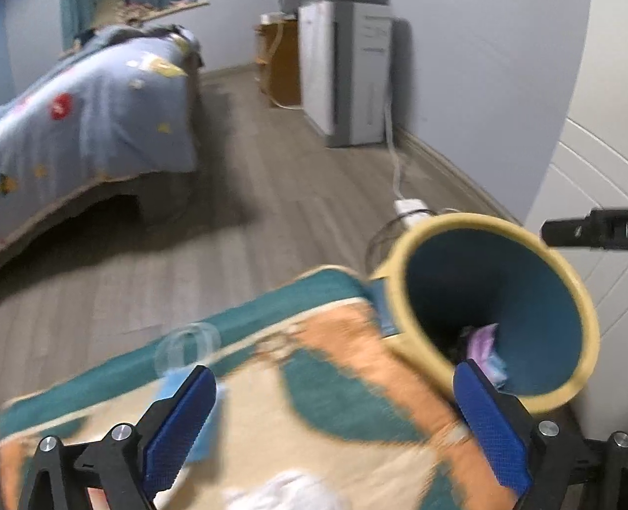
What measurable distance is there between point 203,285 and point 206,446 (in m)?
0.47

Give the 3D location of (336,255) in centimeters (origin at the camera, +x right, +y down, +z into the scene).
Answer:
(5.2, 0.2, 68.9)

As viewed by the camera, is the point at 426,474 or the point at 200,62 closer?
the point at 426,474

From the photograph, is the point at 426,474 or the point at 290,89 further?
the point at 290,89

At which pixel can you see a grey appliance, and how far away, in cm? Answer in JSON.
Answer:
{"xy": [346, 70], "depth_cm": 90.3}

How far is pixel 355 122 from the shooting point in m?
1.05

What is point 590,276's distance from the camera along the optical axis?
0.33 m

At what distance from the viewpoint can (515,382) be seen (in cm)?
35.1

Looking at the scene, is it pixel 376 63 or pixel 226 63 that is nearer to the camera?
pixel 376 63

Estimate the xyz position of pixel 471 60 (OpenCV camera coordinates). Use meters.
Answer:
(0.407, -0.541, 0.616)

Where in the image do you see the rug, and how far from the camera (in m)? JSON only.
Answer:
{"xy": [336, 401], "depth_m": 0.225}

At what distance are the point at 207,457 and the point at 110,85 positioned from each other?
0.79 meters

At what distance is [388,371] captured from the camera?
0.784 feet

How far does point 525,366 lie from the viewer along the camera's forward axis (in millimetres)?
341

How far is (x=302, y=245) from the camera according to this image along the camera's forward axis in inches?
28.28

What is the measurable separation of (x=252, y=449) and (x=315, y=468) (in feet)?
0.18

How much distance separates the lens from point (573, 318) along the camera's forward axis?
0.26 metres

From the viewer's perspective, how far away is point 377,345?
25.7 centimetres

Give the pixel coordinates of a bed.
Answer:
(64, 119)

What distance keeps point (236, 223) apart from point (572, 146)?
0.77m
